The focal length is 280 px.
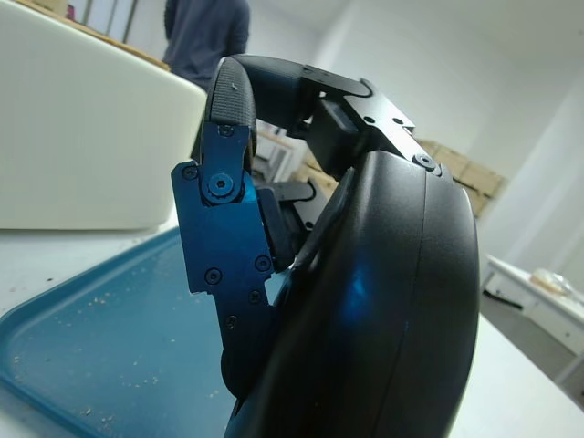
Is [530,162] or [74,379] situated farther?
[530,162]

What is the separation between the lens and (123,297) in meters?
0.21

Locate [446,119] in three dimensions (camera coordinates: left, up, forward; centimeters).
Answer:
(-191.3, 114.1, 323.3)

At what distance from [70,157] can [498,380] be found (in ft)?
1.73

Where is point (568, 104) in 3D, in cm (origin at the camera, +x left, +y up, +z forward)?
(-302.2, 118.7, 282.5)

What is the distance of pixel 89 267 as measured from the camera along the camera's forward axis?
8.73 inches

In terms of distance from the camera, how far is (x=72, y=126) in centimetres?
20.8

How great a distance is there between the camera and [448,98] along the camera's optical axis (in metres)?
3.17

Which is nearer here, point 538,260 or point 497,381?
point 497,381

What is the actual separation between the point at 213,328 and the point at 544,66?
14.556ft

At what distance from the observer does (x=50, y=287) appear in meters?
0.19

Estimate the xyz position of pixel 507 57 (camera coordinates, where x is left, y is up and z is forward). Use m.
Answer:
(-2.496, 1.765, 3.008)

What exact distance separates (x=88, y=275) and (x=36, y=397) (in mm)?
92

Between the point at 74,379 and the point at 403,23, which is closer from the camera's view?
the point at 74,379

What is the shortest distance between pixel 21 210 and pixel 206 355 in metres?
0.18

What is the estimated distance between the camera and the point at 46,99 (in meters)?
0.19

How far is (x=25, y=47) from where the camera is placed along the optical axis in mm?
168

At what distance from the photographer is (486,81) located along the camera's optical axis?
3.12 metres

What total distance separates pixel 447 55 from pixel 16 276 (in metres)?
3.94

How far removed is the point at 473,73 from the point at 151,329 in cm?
403.7

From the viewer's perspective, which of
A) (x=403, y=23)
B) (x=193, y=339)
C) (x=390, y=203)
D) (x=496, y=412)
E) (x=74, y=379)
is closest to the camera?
(x=390, y=203)

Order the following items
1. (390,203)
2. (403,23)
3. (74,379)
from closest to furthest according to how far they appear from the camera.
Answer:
(390,203)
(74,379)
(403,23)

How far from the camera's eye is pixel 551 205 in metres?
3.12
